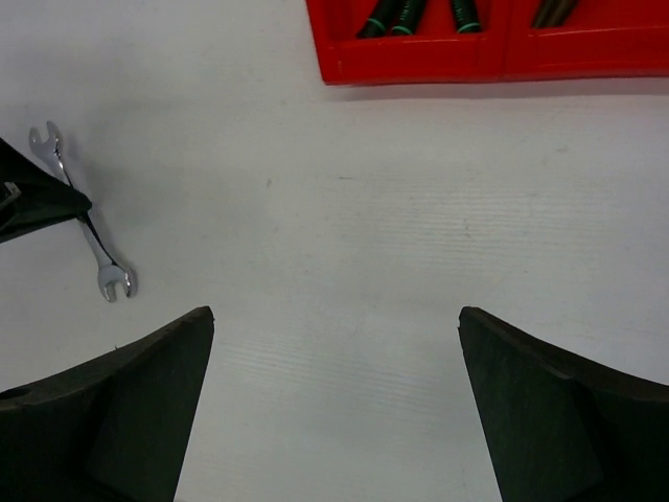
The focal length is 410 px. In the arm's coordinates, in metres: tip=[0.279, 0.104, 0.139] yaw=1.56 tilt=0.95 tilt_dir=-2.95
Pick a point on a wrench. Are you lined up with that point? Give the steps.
Wrench: pixel (96, 251)
Spot straight below the gripper: (394, 301)
Gap right in the image ≈ -0.264 m
Gap up in the image ≈ 0.044 m
Image right, in the arm's axes = (cos(yaw), sin(yaw)) = (cos(1.56), sin(1.56)) = (0.011, 1.000)
Image up, in the arm's axes = (-sin(yaw), cos(yaw)) = (-1.000, 0.011)
Move = gap right · image right + gap up · image up = -0.264 · (0.011, 1.000) + 0.044 · (-1.000, 0.011) = (-0.047, -0.264) m
Goal = tip + move = (0.279, 0.104) + (-0.047, -0.264) = (0.232, -0.160) m
Distance to move = √((-0.047)² + (-0.264)²) = 0.268 m
Lined up (within 0.02 m)? 0.268 ≥ 0.02, so no
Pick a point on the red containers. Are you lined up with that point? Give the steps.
Red containers: pixel (417, 66)
Spot straight below the gripper: (394, 301)
Gap right in the image ≈ 0.023 m
Gap up in the image ≈ 0.154 m
Image right, in the arm's axes = (cos(yaw), sin(yaw)) = (cos(1.56), sin(1.56)) = (0.011, 1.000)
Image up, in the arm's axes = (-sin(yaw), cos(yaw)) = (-1.000, 0.011)
Move = gap right · image right + gap up · image up = 0.023 · (0.011, 1.000) + 0.154 · (-1.000, 0.011) = (-0.154, 0.025) m
Goal = tip + move = (0.279, 0.104) + (-0.154, 0.025) = (0.125, 0.129) m
Distance to move = √((-0.154)² + 0.025²) = 0.156 m
Lined up (within 0.02 m)? 0.156 ≥ 0.02, so no
